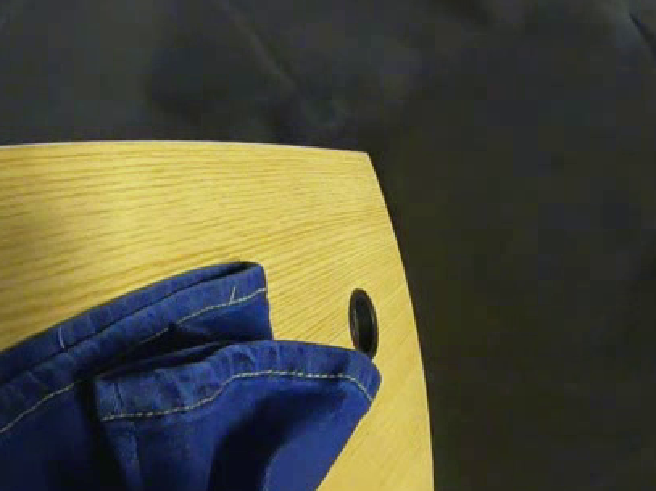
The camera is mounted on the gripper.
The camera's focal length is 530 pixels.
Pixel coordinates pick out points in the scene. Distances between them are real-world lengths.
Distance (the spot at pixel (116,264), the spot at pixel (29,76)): 54 centimetres
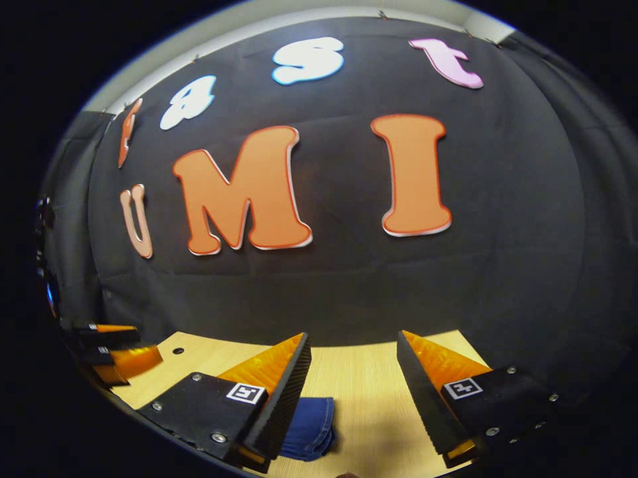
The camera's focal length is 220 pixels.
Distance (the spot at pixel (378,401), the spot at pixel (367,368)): 13 centimetres
